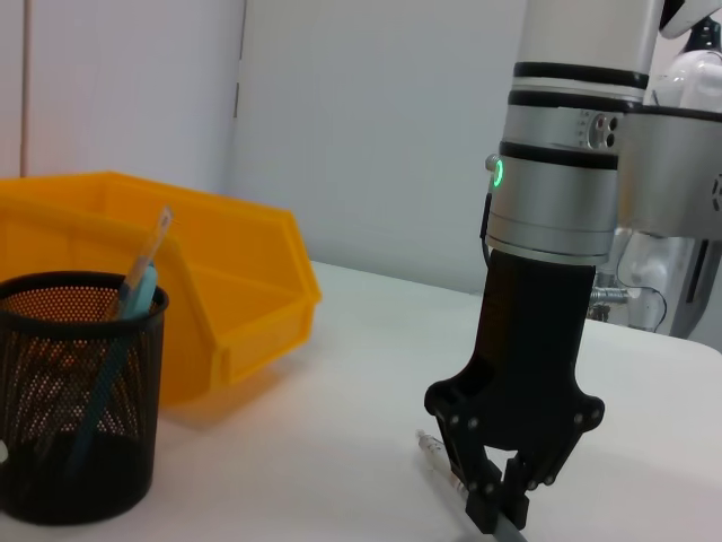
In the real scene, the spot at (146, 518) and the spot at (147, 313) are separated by 10 cm, point to point.
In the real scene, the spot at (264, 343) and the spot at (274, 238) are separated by 10 cm, point to point.
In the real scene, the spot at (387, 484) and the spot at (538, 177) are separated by 21 cm, point to point.
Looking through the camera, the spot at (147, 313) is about 33 cm away.
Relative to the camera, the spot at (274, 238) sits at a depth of 53 cm.
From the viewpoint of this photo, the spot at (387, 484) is 40 cm away.
